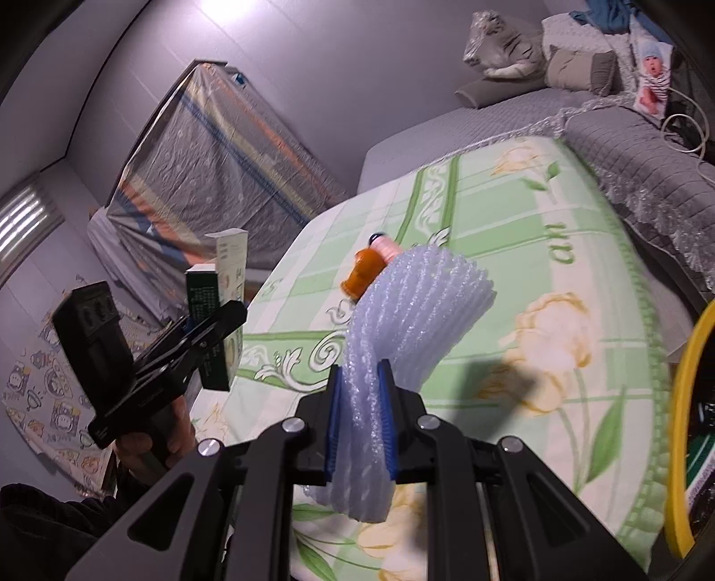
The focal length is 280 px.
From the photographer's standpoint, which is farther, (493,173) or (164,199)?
(164,199)

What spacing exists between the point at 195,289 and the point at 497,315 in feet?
0.80

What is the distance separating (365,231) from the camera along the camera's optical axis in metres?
0.51

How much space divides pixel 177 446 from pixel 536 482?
0.818 feet

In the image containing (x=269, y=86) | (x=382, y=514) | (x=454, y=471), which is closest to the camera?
(x=454, y=471)

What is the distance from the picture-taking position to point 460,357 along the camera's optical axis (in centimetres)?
21.9

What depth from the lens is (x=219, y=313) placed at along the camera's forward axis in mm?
172

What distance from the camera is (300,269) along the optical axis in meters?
0.58

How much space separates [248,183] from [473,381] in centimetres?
159.8

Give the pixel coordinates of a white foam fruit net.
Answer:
(416, 313)

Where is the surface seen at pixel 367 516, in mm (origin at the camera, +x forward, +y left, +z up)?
(79, -3, -78)

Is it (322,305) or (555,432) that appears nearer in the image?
(555,432)

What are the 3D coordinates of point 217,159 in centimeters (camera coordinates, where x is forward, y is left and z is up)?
(128.3, 81.9, 84.4)

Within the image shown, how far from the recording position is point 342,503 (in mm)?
82

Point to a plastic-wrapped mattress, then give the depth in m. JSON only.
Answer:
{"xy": [215, 161], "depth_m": 1.290}

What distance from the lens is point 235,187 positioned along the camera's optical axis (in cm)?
141.0

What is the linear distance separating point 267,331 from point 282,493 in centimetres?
45.5

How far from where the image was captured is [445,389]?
0.681ft

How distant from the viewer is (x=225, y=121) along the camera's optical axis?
113.1 cm

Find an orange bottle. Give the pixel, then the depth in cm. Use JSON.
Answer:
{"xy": [364, 271], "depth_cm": 35.9}
